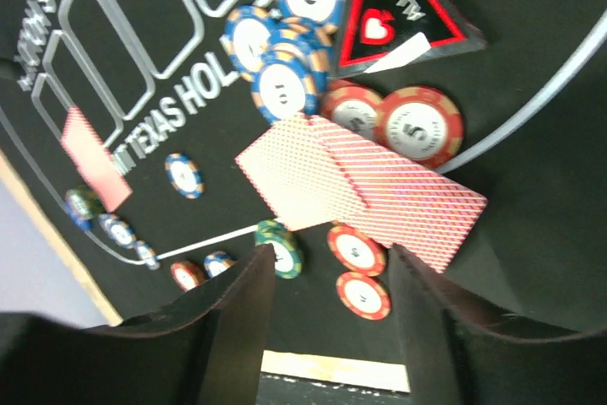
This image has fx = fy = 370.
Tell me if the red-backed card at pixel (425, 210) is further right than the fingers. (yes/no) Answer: Yes.
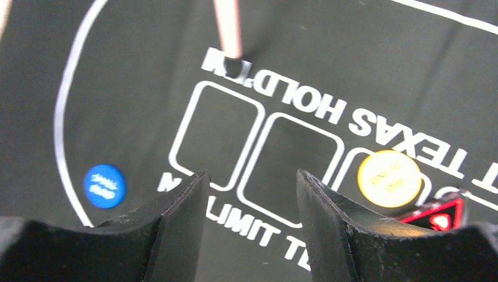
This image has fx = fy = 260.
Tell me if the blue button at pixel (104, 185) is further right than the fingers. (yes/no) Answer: No.
